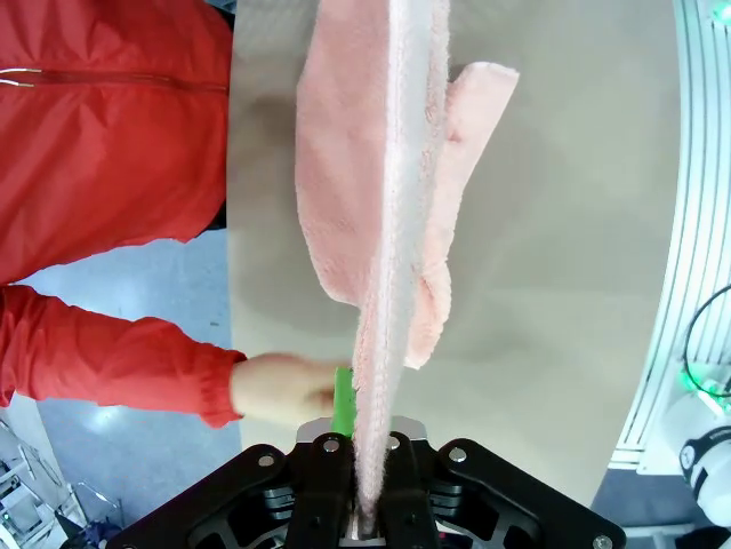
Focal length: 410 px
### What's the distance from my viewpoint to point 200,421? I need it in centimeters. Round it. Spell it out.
One hundred ninety-six centimetres.

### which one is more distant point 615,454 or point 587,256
Point 615,454.

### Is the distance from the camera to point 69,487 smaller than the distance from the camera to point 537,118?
No.

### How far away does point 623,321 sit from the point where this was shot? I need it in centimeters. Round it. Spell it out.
Forty-five centimetres.

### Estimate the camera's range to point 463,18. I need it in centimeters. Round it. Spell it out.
Forty-two centimetres.

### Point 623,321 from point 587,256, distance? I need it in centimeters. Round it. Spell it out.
Ten centimetres.

